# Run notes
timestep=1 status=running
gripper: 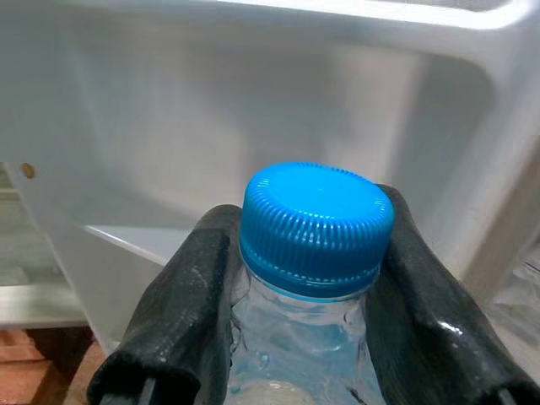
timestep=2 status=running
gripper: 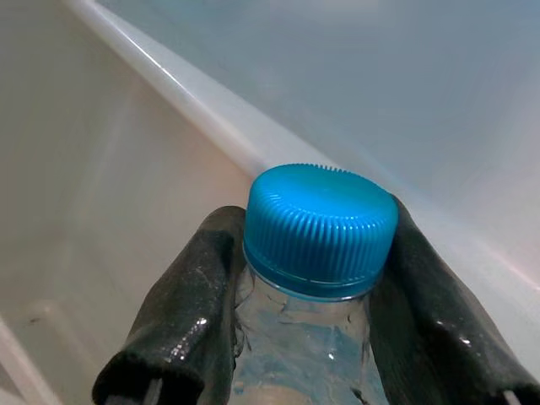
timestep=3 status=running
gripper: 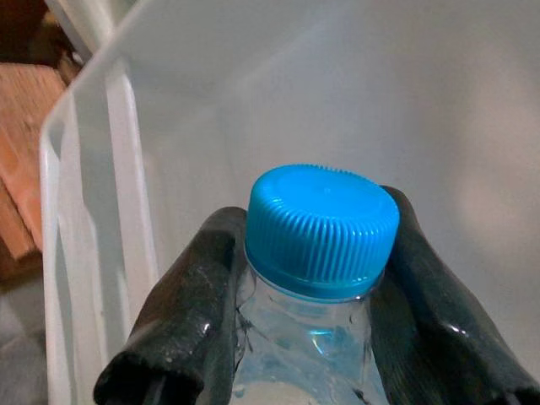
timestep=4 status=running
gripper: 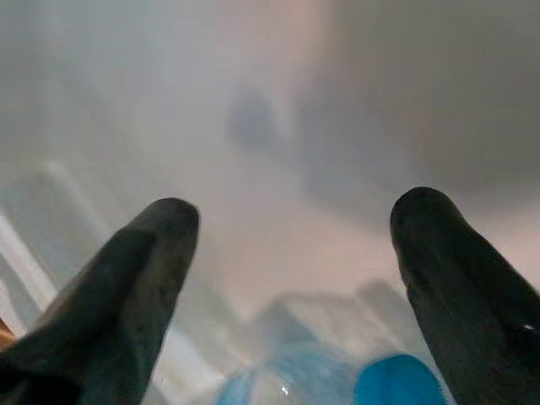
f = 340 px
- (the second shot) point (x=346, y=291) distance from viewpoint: 67mm.
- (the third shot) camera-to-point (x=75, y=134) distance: 221mm.
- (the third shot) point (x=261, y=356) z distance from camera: 83mm.
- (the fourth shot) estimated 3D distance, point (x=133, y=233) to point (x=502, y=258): 74mm.
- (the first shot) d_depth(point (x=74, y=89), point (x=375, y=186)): 233mm.
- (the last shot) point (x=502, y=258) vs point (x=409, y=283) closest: Point (x=502, y=258).
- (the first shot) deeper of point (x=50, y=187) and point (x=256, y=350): Point (x=50, y=187).
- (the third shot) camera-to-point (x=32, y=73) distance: 371mm.
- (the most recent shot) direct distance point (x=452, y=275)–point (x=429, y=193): 27mm.
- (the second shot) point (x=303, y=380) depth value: 85mm.
